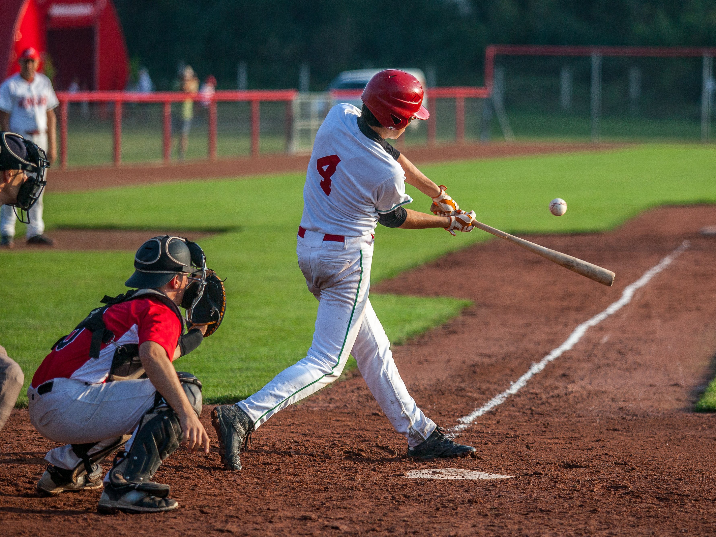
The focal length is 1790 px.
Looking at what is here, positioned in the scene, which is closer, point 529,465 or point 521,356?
point 529,465

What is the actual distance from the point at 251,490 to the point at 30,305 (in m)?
9.01

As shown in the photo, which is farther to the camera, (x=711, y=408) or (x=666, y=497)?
(x=711, y=408)

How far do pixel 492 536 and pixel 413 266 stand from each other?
48.5ft

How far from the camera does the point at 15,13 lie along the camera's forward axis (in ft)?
205

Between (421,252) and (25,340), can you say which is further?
(421,252)

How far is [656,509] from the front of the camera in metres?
7.91

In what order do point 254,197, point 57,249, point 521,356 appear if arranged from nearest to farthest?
1. point 521,356
2. point 57,249
3. point 254,197

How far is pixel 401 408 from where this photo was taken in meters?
9.26

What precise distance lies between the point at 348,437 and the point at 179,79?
5262 centimetres

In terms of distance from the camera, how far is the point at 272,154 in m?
54.4

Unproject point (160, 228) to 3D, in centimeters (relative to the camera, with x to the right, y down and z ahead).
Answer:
(-293, -59, 2658)

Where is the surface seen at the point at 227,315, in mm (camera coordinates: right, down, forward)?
(-1210, 434, 16663)

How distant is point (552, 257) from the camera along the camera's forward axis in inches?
386

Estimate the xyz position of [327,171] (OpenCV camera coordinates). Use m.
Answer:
(-0.14, -0.47, 8.62)

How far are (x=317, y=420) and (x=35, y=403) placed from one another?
3588 mm

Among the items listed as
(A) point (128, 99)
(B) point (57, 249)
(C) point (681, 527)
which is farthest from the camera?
(A) point (128, 99)

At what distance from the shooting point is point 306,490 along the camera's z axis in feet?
27.5

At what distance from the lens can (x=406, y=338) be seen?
15225 millimetres

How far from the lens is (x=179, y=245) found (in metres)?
7.76

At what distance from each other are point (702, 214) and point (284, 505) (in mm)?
23446

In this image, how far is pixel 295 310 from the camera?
56.3ft

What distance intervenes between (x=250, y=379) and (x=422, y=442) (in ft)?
11.0
